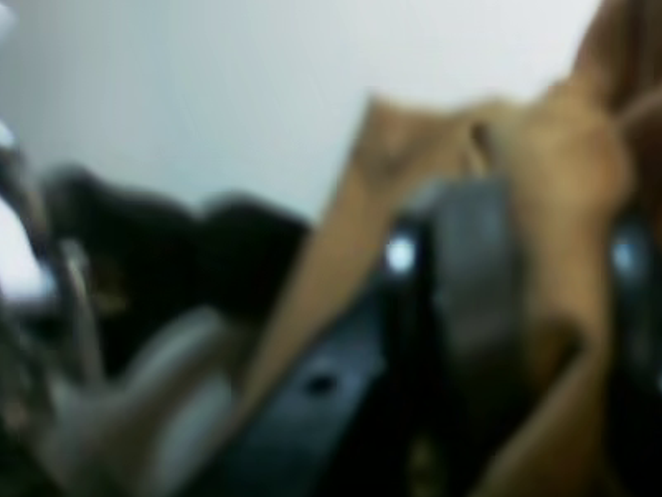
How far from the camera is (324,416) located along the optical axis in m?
0.081

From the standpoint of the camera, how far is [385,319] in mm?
95

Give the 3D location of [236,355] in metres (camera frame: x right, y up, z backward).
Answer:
(-0.030, -0.038, -0.331)

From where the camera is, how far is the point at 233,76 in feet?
1.313

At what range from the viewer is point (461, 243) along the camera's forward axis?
3.82 inches

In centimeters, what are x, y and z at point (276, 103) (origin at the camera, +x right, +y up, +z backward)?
(-1.8, 5.6, -37.7)

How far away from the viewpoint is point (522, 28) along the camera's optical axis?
318 millimetres

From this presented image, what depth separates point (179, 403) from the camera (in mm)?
339

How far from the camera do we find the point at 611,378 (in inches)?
3.51

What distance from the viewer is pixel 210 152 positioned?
1.274 ft

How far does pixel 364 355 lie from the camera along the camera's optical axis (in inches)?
3.53

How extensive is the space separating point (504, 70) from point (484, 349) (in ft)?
0.783

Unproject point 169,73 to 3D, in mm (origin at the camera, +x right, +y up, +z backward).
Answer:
(-65, 74, -425)
